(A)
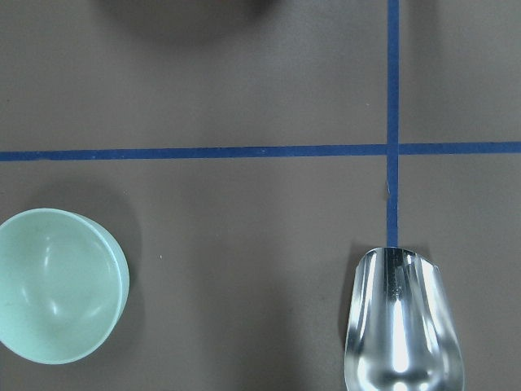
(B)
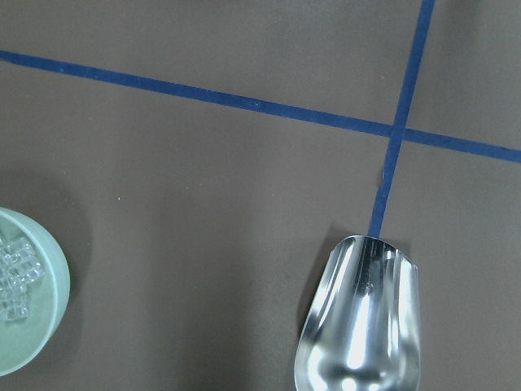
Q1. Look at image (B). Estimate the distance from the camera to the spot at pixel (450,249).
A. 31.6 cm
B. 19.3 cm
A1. A

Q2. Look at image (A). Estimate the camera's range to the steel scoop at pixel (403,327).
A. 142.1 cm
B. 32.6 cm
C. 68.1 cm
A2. B

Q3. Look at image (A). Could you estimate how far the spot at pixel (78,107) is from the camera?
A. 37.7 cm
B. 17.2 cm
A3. A

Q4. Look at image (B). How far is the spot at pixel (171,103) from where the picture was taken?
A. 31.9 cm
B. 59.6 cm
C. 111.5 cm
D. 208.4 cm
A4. A

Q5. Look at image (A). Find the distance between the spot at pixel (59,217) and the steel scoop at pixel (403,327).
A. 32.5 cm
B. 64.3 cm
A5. A

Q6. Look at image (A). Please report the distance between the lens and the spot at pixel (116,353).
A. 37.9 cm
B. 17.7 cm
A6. A

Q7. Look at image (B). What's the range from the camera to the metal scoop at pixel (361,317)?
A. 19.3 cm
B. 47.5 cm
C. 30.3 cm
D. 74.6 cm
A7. C

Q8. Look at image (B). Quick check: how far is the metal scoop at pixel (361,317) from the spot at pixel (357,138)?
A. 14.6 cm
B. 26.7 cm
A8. A

